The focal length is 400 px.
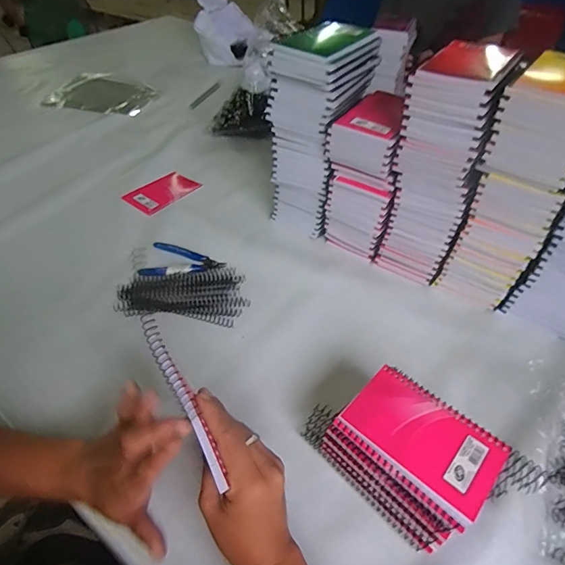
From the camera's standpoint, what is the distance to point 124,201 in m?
0.713

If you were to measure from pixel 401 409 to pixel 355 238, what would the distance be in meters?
0.306

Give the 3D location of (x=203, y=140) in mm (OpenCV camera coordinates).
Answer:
(-172, -310, 877)

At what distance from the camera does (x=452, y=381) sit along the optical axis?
1.605 ft

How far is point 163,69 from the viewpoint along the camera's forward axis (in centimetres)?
120.3

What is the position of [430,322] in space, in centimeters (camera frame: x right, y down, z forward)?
(20.4, 5.6, 55.2)

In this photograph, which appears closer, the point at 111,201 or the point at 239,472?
the point at 239,472

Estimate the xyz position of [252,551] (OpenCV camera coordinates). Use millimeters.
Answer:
(-22, 193, 286)

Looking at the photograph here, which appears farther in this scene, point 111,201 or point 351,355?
point 111,201

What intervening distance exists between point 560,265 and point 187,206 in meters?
0.565

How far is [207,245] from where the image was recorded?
0.636 metres

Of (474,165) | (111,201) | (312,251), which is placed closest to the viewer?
(474,165)

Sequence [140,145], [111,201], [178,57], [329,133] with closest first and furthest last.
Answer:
1. [329,133]
2. [111,201]
3. [140,145]
4. [178,57]

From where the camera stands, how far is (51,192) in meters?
0.755

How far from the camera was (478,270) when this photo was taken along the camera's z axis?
0.536m

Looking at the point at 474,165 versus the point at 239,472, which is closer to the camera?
the point at 239,472

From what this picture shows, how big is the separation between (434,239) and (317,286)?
0.566 ft

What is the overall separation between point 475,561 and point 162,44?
148.6 cm

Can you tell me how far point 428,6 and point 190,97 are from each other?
0.763 metres

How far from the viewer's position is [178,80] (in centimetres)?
113.7

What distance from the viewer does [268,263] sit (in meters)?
0.613

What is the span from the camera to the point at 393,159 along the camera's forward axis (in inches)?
19.68

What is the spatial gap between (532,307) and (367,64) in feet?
1.280
